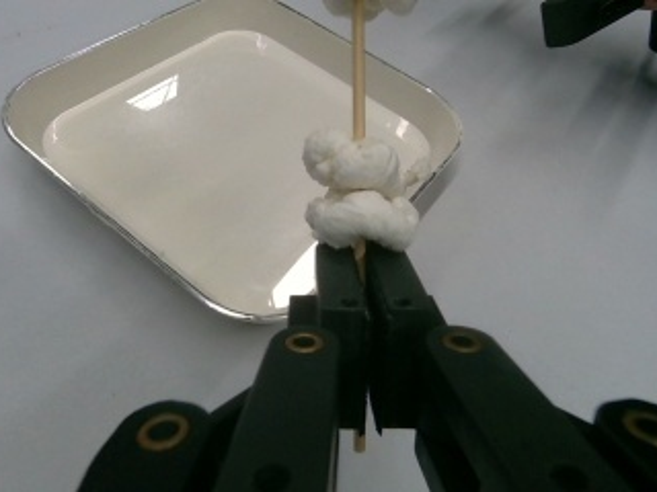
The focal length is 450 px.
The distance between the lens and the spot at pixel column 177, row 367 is 5.5in.
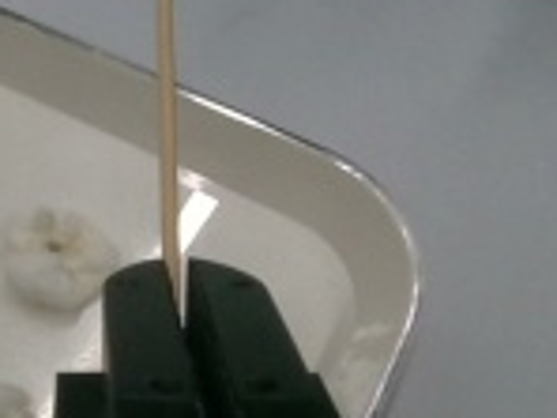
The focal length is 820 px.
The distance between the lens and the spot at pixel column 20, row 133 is 7.4in.
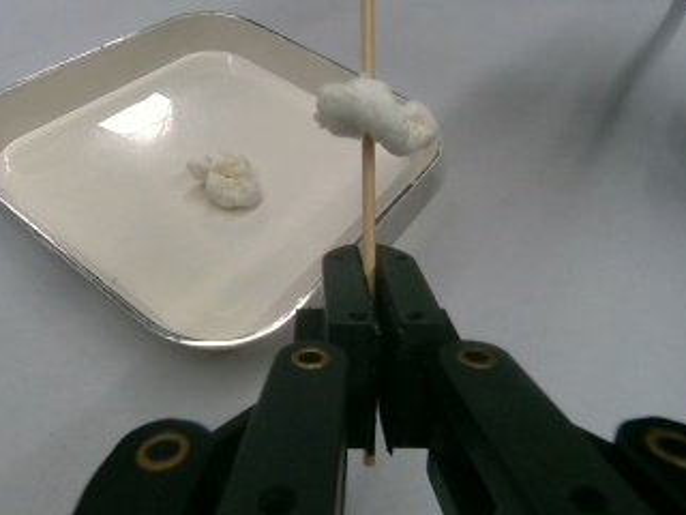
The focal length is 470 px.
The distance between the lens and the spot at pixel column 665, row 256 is 8.1in.
